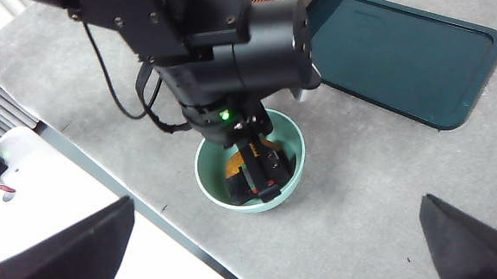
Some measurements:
Looking at the image, how far left or right of the fingertips is the flat dark teal plate at [399, 55] (inches)? -> 6.2 inches right
what's the forward distance to the bowl at [207, 175] from the fingertips along the gripper's axis
(in inches) -> 10.4 inches
Does reaching the bowl at [207, 175] mean moving the hand left or right? -> left
Approach-axis distance from fingertips to the flat dark teal plate at [399, 55], please. (in inches) -> 15.5 inches
